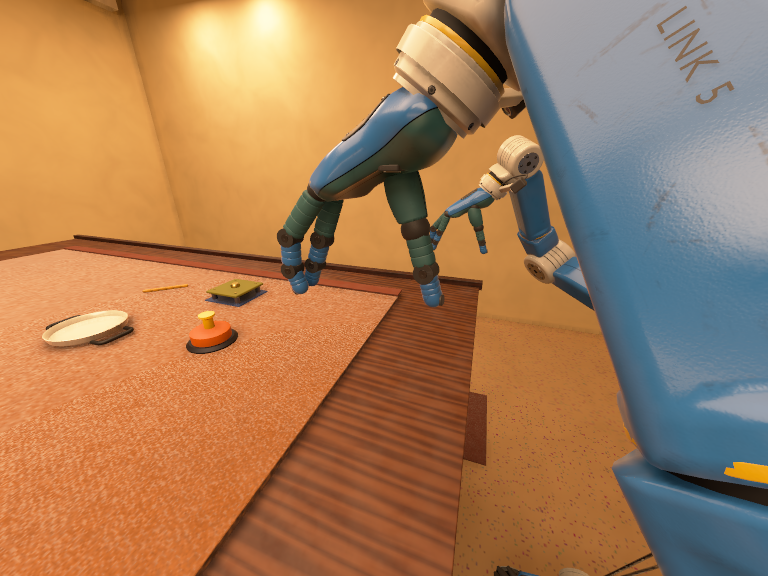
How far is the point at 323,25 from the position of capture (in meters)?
2.372

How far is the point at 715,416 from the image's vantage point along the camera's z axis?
0.206 ft

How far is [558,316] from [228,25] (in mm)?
4027

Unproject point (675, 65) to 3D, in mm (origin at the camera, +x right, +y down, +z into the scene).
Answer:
(75, -57, 74)

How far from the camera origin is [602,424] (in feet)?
5.384

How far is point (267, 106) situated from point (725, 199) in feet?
11.298

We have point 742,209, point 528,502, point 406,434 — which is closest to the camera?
point 742,209

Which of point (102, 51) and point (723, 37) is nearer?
point (723, 37)

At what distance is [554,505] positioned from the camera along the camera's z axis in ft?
4.077

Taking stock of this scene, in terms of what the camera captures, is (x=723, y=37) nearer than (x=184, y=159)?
Yes

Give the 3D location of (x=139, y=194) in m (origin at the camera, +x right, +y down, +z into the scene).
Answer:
(-2.779, -1.063, 3.245)

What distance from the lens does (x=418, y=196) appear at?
0.672 feet

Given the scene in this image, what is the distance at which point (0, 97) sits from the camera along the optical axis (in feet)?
7.405

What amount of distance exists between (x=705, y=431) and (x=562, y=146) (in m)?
0.083

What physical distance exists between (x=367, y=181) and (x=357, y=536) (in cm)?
39.0

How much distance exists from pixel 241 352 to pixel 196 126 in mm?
3564

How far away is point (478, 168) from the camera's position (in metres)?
2.380

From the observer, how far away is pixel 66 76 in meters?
2.584

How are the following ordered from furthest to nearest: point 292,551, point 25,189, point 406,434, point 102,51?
1. point 102,51
2. point 25,189
3. point 406,434
4. point 292,551

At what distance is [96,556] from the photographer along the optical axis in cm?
30.6

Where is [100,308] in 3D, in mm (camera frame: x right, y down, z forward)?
(-844, 61, 850)

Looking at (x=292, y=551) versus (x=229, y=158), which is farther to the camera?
(x=229, y=158)

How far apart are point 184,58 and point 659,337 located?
419.5cm
